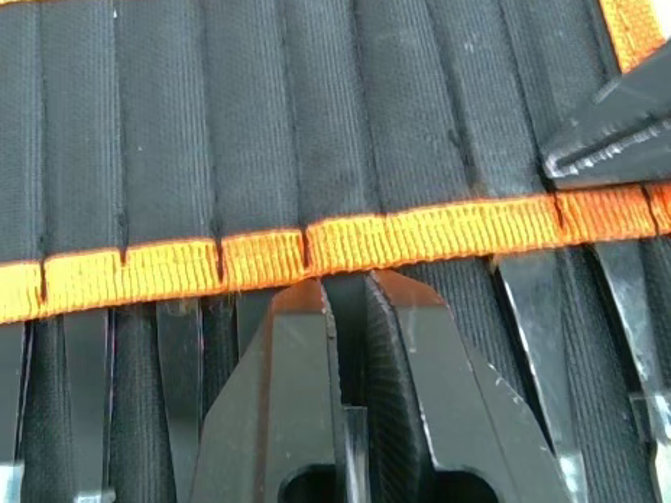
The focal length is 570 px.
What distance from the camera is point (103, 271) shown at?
0.102 m

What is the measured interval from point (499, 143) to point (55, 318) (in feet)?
0.293

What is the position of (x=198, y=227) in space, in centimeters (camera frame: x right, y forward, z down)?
(-2.6, 10.5, -0.4)

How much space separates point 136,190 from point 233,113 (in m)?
0.024

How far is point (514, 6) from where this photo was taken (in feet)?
0.394

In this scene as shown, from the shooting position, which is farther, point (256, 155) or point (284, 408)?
point (256, 155)

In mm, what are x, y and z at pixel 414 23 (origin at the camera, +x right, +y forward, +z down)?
(16, 115, -46)

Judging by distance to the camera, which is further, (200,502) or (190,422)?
(190,422)

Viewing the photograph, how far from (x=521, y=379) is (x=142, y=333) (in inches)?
2.70

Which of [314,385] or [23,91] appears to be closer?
[314,385]

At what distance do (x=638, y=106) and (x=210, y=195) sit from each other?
7.6 cm

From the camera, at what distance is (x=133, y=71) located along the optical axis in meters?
0.113

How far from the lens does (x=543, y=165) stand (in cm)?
10.8

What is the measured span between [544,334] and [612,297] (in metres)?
0.015

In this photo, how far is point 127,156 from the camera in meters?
0.108

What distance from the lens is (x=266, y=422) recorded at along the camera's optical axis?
0.062 meters

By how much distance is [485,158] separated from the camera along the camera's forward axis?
0.108 metres

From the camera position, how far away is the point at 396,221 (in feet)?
0.343

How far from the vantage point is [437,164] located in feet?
0.354

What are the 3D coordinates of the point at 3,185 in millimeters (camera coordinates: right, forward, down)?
(-64, 105, -13)
